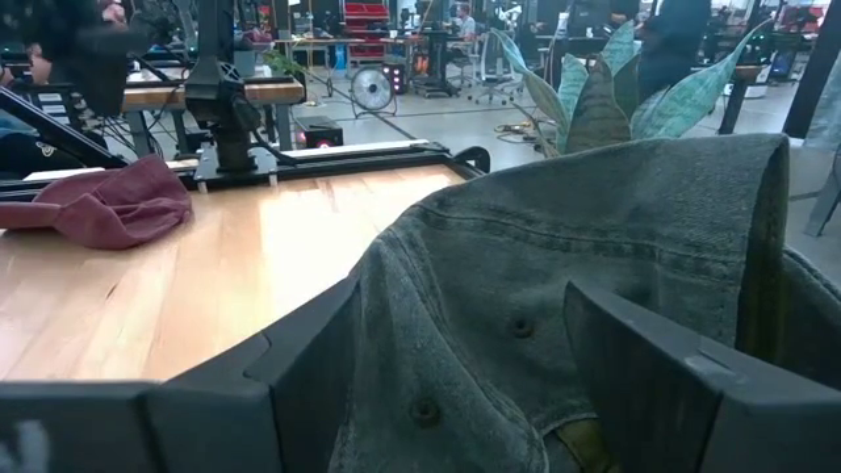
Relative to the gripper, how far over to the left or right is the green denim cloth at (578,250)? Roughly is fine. right by 5 cm
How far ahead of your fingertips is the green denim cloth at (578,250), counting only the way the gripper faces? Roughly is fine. 6 cm
